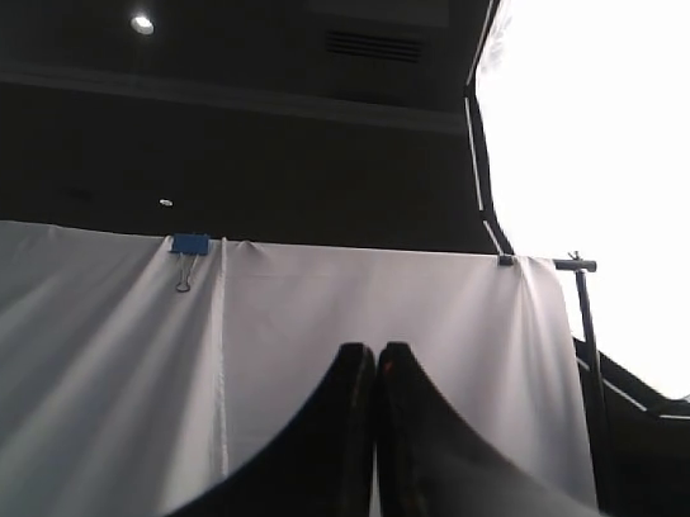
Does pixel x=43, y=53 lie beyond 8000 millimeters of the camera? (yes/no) No.
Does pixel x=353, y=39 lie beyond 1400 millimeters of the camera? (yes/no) Yes.
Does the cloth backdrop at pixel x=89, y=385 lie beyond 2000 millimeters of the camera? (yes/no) No.
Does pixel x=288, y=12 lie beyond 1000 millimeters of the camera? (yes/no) Yes.
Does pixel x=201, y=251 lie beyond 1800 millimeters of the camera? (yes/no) No.
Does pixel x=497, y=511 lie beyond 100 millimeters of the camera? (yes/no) No.
